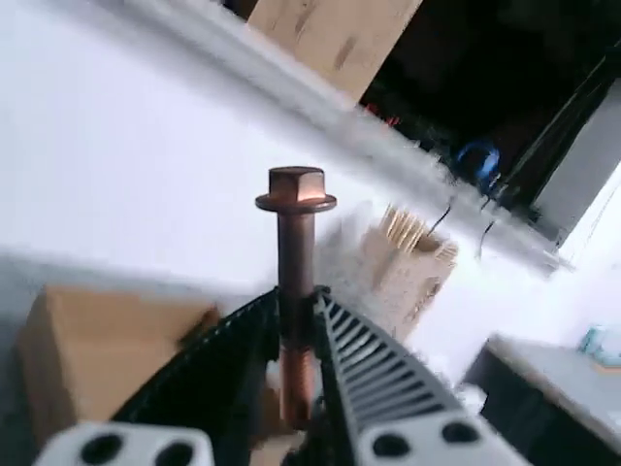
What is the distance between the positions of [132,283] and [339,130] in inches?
12.82

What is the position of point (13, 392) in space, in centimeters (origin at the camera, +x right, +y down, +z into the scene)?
(-20.2, 10.8, 29.7)

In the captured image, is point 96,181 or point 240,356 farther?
point 96,181

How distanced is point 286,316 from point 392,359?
0.04m

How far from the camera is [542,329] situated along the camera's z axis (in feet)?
4.09

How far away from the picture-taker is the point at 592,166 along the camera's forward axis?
3.922 ft

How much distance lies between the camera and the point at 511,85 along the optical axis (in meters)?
1.00

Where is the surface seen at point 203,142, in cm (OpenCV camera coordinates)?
(-12.2, -10.5, 50.2)

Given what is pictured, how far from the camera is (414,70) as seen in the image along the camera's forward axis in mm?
834

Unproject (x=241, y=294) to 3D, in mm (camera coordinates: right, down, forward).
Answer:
(-98, 85, 618)

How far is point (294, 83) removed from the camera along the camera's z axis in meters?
0.51

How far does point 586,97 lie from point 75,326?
4.265 ft

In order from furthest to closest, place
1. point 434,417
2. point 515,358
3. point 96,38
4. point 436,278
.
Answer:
point 515,358, point 436,278, point 96,38, point 434,417

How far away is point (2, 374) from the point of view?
0.30 metres

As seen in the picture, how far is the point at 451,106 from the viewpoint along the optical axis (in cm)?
92.8

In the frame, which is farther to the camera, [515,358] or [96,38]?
[515,358]

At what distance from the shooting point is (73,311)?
1.129ft

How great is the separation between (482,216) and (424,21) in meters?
0.37

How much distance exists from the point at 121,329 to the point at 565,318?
1.32m

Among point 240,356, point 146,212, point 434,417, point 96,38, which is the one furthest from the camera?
point 146,212

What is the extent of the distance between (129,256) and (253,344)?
457 mm

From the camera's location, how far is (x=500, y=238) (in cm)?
92.4

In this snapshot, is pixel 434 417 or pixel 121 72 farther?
pixel 121 72
